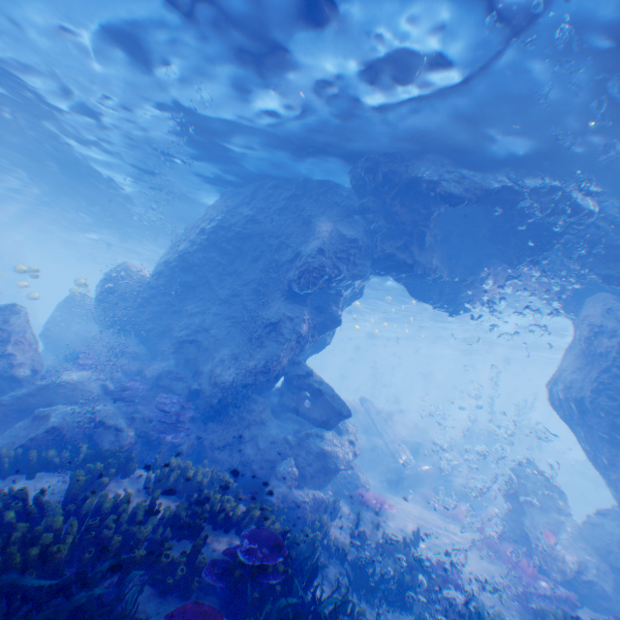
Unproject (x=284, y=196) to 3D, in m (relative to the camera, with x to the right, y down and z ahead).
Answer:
(-1.08, -4.80, 13.07)

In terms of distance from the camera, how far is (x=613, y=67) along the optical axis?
21.2 feet

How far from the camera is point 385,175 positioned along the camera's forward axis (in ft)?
34.5

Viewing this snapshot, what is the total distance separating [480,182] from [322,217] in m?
5.58

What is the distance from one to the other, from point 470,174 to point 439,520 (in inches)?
631

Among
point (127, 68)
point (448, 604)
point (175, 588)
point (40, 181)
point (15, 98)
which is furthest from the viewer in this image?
point (40, 181)

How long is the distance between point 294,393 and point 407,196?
898cm

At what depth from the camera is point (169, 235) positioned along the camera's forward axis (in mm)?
24500

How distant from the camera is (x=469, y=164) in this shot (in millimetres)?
9984

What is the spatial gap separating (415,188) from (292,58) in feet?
16.9

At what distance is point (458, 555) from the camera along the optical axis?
11.2 metres

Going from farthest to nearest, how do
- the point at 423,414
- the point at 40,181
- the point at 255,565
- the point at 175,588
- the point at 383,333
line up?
the point at 383,333 > the point at 423,414 > the point at 40,181 > the point at 255,565 > the point at 175,588

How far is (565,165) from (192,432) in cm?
1468

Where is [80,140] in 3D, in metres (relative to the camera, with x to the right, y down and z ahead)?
(-10.20, -7.53, 13.80)

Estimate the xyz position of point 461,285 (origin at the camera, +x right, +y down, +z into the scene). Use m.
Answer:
(6.53, -1.06, 13.36)

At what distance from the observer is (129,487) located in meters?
7.35

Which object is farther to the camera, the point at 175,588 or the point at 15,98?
the point at 15,98

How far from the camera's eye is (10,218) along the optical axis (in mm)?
30469

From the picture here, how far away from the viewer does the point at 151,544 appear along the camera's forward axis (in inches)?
214

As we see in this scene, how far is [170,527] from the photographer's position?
19.5 ft

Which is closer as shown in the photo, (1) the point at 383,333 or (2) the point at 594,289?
(2) the point at 594,289

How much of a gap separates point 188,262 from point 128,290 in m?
4.05

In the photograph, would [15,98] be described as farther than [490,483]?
No
